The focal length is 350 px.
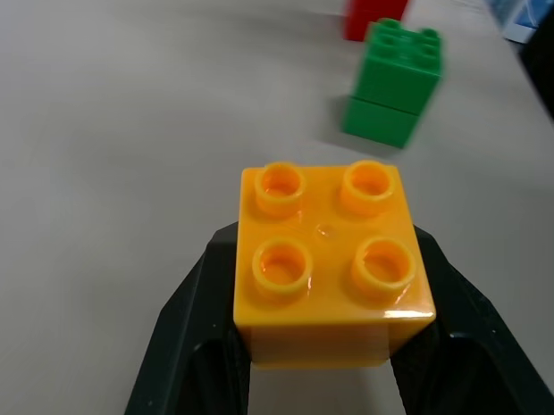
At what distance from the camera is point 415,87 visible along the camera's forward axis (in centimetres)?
14.0

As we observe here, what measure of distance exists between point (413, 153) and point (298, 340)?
12.5 cm

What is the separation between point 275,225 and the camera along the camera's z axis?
0.07 m

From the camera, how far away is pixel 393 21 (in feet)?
0.49

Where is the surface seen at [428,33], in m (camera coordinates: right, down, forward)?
(0.064, -0.074, 0.148)

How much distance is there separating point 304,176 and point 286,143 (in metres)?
0.09

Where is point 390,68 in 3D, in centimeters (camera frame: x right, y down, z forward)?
(4.4, -5.4, 13.6)

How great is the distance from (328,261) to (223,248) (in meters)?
0.03

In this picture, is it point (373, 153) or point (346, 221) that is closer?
point (346, 221)

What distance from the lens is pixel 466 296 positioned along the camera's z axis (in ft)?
0.21

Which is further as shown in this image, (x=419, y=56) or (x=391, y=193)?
(x=419, y=56)

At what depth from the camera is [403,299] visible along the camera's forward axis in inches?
2.42

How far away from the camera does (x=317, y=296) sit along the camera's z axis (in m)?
0.06

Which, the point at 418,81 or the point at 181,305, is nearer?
the point at 181,305

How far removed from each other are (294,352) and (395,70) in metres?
0.11

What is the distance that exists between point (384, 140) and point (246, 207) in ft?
0.36

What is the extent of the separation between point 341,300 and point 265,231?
0.064ft

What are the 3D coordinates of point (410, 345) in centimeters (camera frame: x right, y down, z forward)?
(2.6, 2.7, 6.8)

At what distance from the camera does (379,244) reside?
0.209 feet

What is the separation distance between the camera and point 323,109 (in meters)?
0.17

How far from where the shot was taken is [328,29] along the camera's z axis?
216mm
